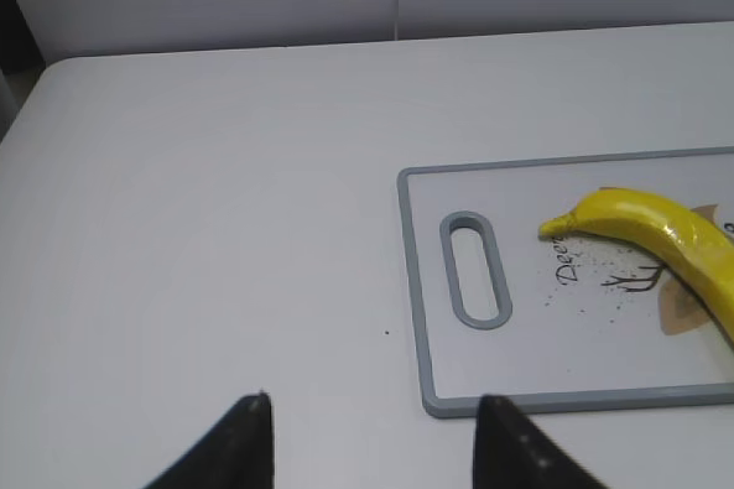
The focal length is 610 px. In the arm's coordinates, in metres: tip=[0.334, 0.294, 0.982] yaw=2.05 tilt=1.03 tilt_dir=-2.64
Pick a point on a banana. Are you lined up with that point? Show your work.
Banana: at (685, 240)
Going straight down, the gripper lands: below the image
Gap right in the image ≈ 0.201 m
Gap up in the image ≈ 0.227 m
Image right, in the arm's axes = (cos(yaw), sin(yaw)) = (cos(2.05), sin(2.05)) = (-0.461, 0.887)
Image up, in the arm's axes = (-sin(yaw), cos(yaw)) = (-0.887, -0.461)
Move = gap right × image right + gap up × image up = 0.201 × (-0.461, 0.887) + 0.227 × (-0.887, -0.461) = (-0.294, 0.074) m
Goal = tip + move = (0.334, 0.294) + (-0.294, 0.074) = (0.040, 0.368) m
Length of the move = √((-0.294)² + 0.074²) = 0.303 m
Lined up (within 0.02 m)? 0.303 ≥ 0.02, so no
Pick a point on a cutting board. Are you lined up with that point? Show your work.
Cutting board: at (577, 322)
Going straight down, the gripper lands: below the image
Gap right in the image ≈ 0.129 m
Gap up in the image ≈ 0.182 m
Image right, in the arm's axes = (cos(yaw), sin(yaw)) = (cos(2.05), sin(2.05)) = (-0.461, 0.887)
Image up, in the arm's axes = (-sin(yaw), cos(yaw)) = (-0.887, -0.461)
Move = gap right × image right + gap up × image up = 0.129 × (-0.461, 0.887) + 0.182 × (-0.887, -0.461) = (-0.221, 0.031) m
Goal = tip + move = (0.334, 0.294) + (-0.221, 0.031) = (0.113, 0.325) m
Length of the move = √((-0.221)² + 0.031²) = 0.223 m
Lined up (within 0.02 m)? 0.223 ≥ 0.02, so no
